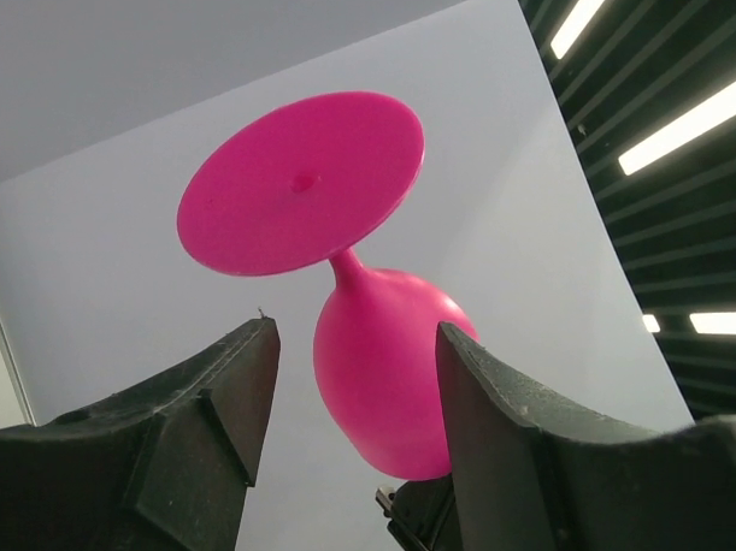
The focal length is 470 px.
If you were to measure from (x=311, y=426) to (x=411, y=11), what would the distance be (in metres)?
0.673

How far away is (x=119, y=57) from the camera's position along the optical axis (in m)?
0.597

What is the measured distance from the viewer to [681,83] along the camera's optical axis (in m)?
1.980

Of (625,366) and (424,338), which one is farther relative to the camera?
(625,366)

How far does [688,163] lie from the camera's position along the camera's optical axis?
6.894ft

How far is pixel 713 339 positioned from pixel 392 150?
286.1cm

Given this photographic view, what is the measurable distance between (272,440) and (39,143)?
1.846 ft

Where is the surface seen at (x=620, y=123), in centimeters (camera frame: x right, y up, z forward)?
(130.6, 78.6, 240.4)

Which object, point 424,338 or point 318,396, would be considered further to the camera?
point 318,396

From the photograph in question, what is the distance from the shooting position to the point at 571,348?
75.7 centimetres

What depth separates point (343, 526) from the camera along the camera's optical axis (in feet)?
2.317

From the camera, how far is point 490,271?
2.483 ft

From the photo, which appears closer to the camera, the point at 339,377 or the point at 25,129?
the point at 339,377

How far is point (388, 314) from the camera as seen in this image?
0.171 metres

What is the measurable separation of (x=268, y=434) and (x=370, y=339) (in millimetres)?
602

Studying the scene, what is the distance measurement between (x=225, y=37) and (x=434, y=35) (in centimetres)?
33.9

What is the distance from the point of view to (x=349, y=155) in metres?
0.122

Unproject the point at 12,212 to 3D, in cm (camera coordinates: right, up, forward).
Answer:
(-55.5, 9.9, 73.1)

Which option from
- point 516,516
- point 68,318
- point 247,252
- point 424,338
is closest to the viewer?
point 516,516

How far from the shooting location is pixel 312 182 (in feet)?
0.395

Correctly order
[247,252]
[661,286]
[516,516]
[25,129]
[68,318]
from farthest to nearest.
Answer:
[661,286]
[68,318]
[25,129]
[247,252]
[516,516]

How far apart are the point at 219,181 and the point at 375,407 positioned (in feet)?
0.328

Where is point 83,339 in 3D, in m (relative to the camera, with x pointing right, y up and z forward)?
(-0.432, -0.098, 0.712)
